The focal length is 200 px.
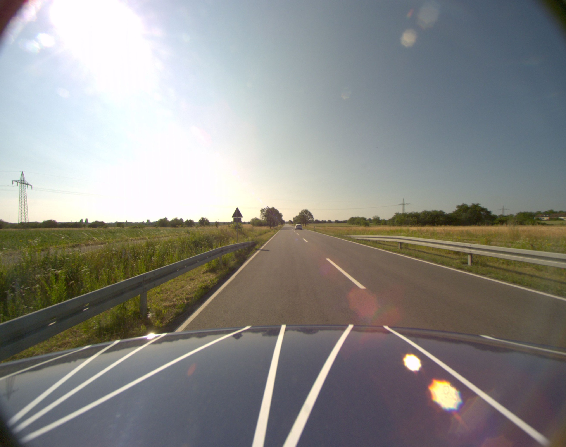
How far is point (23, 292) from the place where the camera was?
3917mm

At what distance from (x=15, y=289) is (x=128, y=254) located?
296 cm

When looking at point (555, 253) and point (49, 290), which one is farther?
point (555, 253)

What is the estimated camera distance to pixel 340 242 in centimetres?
1593

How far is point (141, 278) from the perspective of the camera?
5625mm

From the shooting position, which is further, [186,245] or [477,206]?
[477,206]

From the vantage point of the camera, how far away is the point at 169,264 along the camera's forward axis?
23.6 feet

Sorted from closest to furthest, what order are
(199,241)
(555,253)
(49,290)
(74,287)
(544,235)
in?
1. (49,290)
2. (74,287)
3. (555,253)
4. (199,241)
5. (544,235)

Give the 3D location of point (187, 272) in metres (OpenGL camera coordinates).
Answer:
(-2.35, -1.14, -4.83)

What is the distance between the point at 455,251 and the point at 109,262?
1115 cm

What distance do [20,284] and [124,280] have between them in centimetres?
192

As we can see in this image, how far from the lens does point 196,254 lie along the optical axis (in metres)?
9.91

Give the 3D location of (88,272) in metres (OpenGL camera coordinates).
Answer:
(-5.12, -1.21, -5.21)

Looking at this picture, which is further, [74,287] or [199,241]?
[199,241]

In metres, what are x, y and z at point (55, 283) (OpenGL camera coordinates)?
(-4.26, -1.07, -3.70)

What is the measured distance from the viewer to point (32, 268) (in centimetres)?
440

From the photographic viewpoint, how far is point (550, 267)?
4369 mm

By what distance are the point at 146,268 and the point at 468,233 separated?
67.2ft

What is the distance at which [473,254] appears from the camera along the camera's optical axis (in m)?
6.18

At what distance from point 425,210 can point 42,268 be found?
3611 inches

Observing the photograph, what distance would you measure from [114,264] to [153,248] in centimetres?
209

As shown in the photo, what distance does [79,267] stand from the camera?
17.0 feet

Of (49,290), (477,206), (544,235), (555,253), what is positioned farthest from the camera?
(477,206)
